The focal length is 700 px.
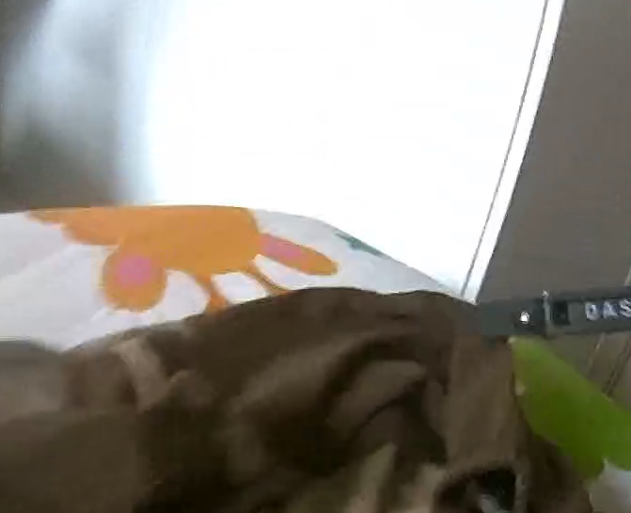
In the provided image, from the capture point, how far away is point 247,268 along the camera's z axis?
48.4 centimetres

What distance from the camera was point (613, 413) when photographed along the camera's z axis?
0.43 meters

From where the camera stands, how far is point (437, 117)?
83.0 centimetres

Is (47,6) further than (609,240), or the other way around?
(47,6)

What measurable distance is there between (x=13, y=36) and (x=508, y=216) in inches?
57.42

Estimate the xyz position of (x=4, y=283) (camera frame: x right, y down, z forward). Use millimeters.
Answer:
(-184, 13, 392)

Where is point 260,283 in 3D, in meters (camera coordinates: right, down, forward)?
(-0.036, 0.018, 0.467)

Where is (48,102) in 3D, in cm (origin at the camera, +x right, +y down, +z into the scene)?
(-62.2, -39.1, 159.7)

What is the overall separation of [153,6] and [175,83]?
6.41 inches

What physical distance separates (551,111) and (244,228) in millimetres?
418

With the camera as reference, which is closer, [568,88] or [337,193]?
[568,88]

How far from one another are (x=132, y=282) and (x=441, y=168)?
503 millimetres

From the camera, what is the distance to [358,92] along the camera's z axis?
0.92 metres

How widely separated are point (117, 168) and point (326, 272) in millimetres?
1011

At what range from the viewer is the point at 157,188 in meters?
1.31

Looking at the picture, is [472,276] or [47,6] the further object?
[47,6]

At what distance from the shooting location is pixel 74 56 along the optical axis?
4.849ft

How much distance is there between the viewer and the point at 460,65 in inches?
31.19

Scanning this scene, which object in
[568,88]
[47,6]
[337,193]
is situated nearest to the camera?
[568,88]

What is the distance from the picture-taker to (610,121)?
886 millimetres

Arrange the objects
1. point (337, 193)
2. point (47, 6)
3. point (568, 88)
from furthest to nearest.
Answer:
1. point (47, 6)
2. point (337, 193)
3. point (568, 88)

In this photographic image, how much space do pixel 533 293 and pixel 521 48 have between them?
0.35 meters

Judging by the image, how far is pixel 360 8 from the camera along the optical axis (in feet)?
2.90
